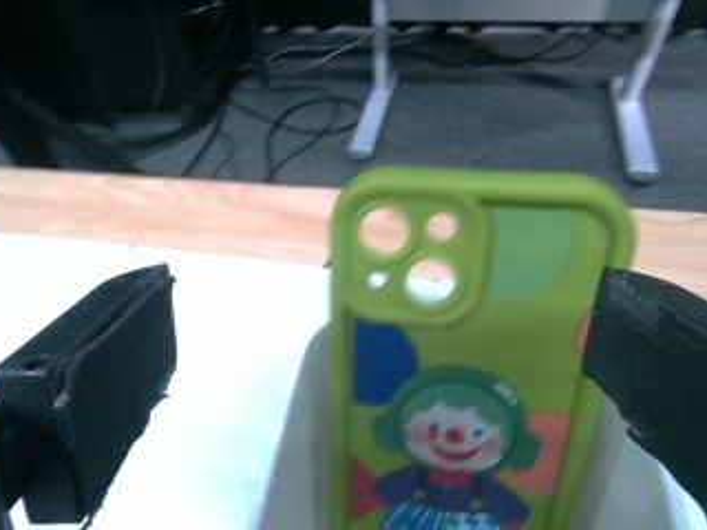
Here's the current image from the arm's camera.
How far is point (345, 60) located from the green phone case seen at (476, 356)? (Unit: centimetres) about 188.1 centimetres
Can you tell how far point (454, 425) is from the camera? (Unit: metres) about 0.148 metres
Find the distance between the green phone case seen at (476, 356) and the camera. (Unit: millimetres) about 139 millimetres
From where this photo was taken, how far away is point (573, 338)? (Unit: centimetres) about 13.4 centimetres
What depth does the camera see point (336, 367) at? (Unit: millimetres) about 146 millimetres
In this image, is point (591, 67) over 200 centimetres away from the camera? no
